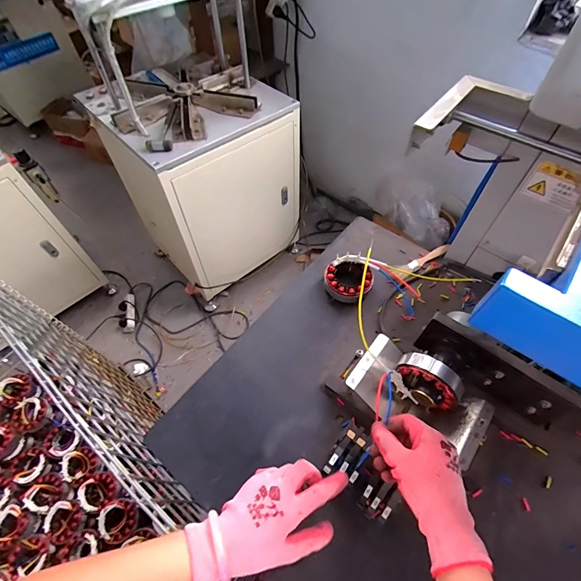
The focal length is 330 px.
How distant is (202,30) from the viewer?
4.252 ft

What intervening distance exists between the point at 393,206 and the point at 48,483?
1414 millimetres

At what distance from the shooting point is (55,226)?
1.25 m

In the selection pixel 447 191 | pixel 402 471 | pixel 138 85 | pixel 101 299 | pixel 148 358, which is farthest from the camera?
pixel 101 299

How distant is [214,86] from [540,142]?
3.419 feet

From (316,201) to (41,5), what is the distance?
1.94m

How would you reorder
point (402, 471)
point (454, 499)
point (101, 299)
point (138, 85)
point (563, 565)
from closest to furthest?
1. point (454, 499)
2. point (402, 471)
3. point (563, 565)
4. point (138, 85)
5. point (101, 299)

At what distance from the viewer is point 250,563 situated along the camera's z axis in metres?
0.34

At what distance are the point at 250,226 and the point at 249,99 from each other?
45.7 cm

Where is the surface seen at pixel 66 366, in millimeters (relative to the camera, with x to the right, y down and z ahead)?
(-498, 169, 744)

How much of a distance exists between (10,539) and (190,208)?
97.7cm

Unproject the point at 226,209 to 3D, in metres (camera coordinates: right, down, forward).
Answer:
(-0.234, -0.297, 1.225)

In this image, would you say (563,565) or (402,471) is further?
(563,565)

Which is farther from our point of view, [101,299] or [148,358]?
[101,299]

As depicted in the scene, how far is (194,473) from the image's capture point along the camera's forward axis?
1.558 feet

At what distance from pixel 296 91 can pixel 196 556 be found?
1799 millimetres

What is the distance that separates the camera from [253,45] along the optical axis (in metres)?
1.32

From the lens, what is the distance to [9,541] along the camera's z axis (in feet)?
2.60

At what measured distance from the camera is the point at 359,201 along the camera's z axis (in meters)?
1.83

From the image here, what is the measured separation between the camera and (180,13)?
1.22 metres

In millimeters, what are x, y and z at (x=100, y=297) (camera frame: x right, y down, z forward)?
(-900, 31, 1581)

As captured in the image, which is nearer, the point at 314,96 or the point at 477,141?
the point at 477,141

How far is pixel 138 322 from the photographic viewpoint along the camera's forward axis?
1.51 meters
